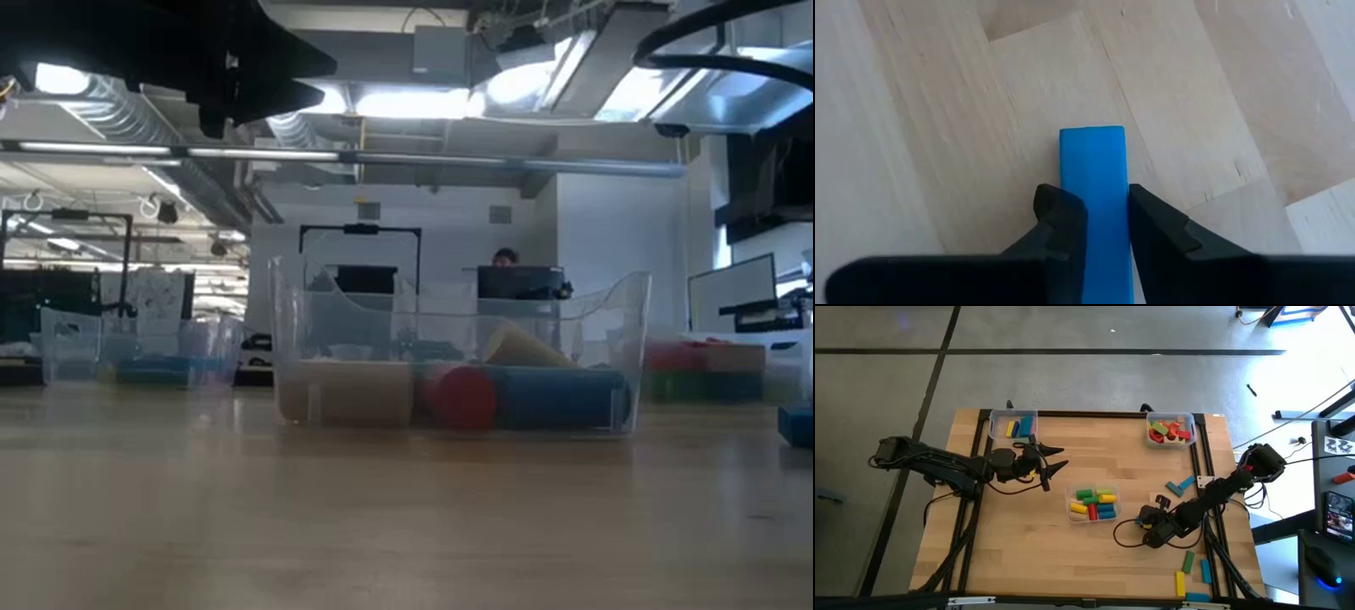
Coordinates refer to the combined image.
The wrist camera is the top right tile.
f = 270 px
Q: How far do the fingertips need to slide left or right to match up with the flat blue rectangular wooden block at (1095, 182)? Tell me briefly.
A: Maybe 0.007 m left.
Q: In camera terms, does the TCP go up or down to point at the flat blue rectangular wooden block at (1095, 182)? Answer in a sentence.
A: Nudge it up.
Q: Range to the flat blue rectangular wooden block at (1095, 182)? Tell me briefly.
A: Approximately 0.095 m.
